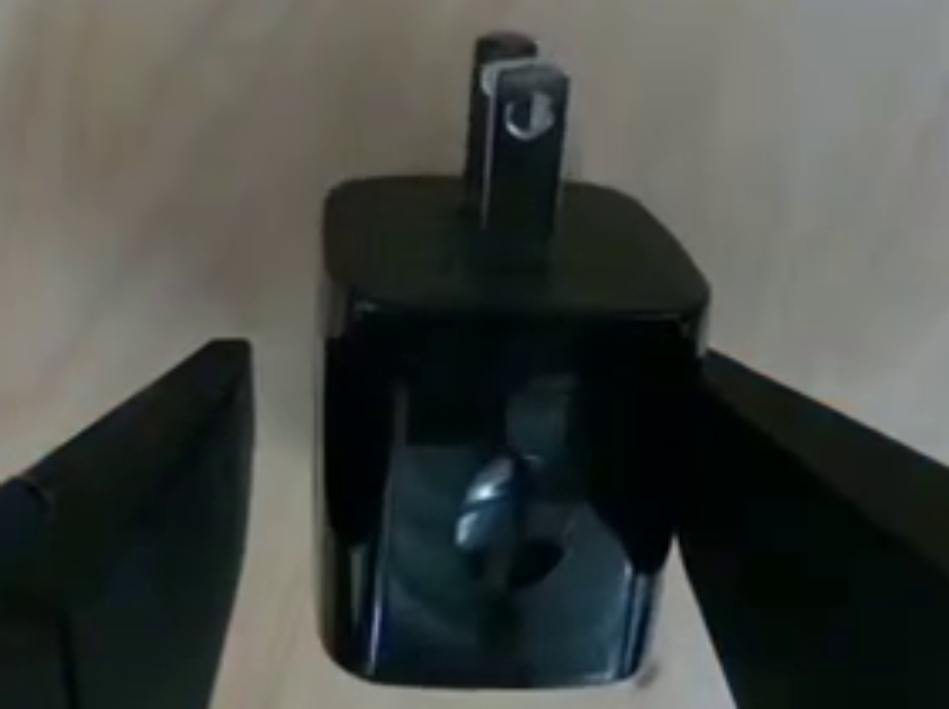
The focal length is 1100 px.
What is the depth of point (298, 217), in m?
0.119
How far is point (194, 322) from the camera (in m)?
0.123
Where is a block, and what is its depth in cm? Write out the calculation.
Location: (511, 423)
Endpoints: (325, 361), (697, 361)
Size in pixels = 697 − 325 = 372 px
Real size ≈ 3.1 cm
Depth = focal length × real size / size in pixels = 1100 × 3.1 / 372 = 9.2 cm
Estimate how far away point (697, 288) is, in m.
0.095
